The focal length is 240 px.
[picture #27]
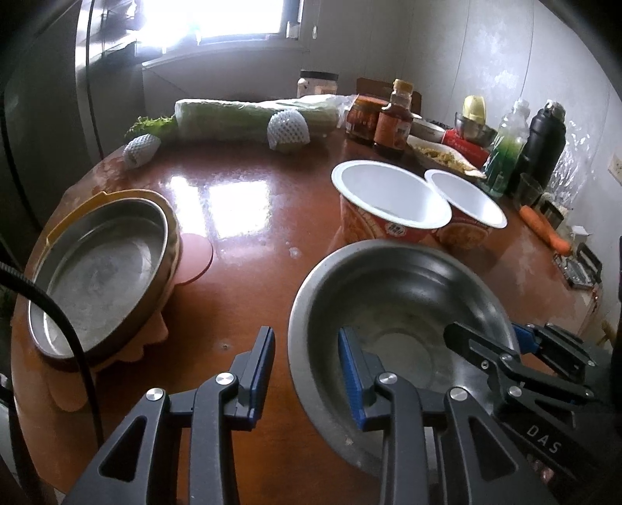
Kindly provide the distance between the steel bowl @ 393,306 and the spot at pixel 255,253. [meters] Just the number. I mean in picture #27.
0.116
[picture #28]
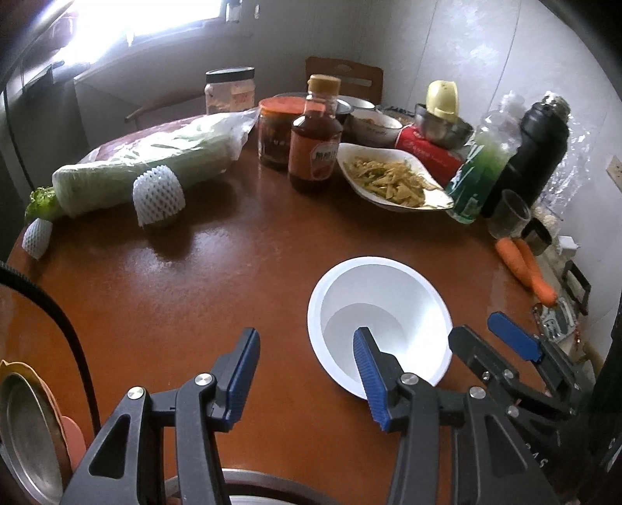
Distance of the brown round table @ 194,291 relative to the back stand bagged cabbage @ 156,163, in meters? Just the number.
0.163
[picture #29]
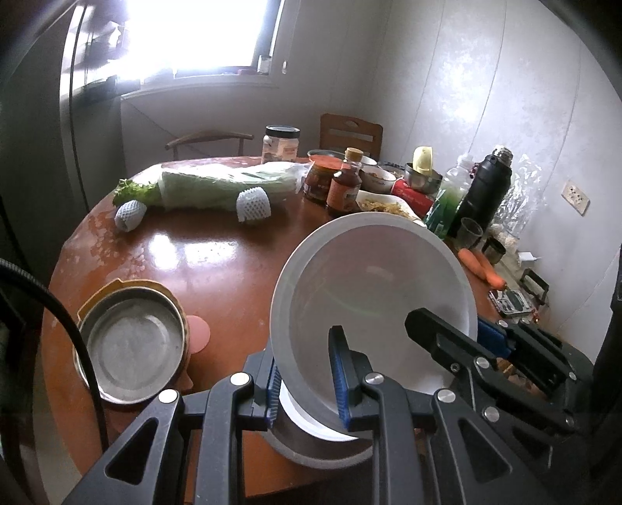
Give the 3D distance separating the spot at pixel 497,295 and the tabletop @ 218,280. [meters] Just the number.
0.576
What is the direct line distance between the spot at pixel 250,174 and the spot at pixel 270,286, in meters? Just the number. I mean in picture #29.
0.248
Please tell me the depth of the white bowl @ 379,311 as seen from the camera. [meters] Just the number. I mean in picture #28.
0.207
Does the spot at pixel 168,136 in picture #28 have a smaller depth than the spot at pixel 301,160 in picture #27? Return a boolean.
true
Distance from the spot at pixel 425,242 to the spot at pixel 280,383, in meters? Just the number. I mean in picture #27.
0.198
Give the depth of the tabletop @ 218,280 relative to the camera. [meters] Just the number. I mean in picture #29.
0.327
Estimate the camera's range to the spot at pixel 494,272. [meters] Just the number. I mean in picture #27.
0.216
